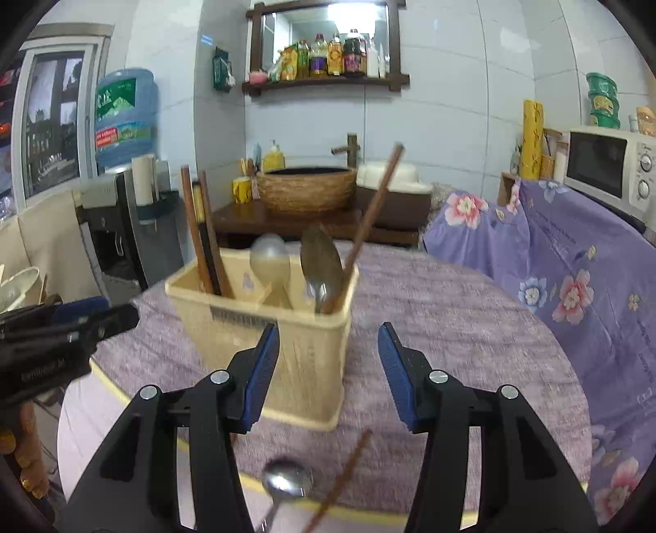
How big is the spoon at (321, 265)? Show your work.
Real size ≈ 5.5 cm
Endpoints: (310, 226), (331, 298)
Size in the image = sqrt((331 - 310)^2 + (298 - 226)^2) = 75 px
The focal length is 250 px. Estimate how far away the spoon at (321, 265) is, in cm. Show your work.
Distance from the camera = focal length * real size / size in the image = 250 * 5.5 / 75 = 18.3 cm
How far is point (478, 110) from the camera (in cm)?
86.0
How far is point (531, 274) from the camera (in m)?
0.676
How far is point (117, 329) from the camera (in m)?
0.112
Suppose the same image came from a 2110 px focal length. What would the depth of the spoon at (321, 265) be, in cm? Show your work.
Distance from the camera = focal length * real size / size in the image = 2110 * 5.5 / 75 = 154.7 cm
